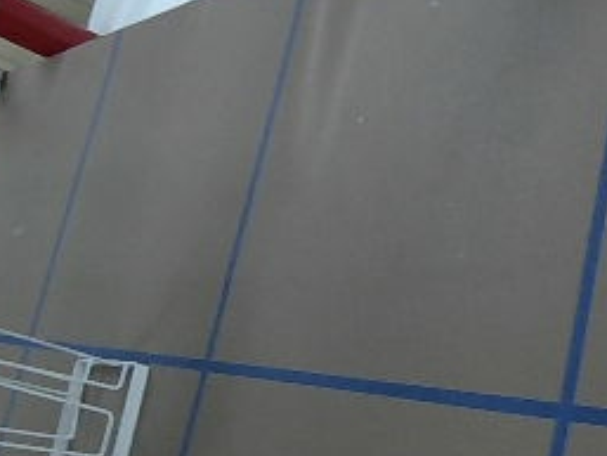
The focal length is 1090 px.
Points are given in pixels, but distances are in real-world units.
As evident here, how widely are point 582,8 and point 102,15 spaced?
1.136 metres

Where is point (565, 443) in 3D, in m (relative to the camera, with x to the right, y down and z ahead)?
(0.148, 0.121, 0.609)

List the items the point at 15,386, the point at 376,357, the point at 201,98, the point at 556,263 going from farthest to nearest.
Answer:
the point at 15,386 → the point at 201,98 → the point at 376,357 → the point at 556,263

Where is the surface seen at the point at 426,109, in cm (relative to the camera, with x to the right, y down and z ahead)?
(9.1, -8.7, 81.2)

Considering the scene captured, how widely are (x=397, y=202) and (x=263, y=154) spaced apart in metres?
0.213

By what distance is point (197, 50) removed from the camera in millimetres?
1161

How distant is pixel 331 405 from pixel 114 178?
21.01 inches

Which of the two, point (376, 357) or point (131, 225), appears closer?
point (376, 357)

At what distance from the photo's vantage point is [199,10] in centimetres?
118.8

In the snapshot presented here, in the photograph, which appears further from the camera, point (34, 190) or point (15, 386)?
point (34, 190)

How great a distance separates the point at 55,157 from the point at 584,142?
34.25 inches

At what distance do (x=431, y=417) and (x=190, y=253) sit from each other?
0.393m

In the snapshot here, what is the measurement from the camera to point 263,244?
3.064 feet

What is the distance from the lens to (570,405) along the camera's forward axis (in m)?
0.615

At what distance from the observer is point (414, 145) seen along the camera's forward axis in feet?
2.661

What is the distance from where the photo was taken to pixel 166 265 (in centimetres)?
105.9

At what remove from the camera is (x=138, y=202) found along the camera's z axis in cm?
116.0

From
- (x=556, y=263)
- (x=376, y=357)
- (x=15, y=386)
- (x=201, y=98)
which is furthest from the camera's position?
(x=15, y=386)

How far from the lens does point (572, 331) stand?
0.632m

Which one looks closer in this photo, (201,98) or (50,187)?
(201,98)

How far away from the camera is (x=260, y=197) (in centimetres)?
95.9

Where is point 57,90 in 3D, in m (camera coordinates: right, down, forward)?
(-0.328, -0.182, 1.466)

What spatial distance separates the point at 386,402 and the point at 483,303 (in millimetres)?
101
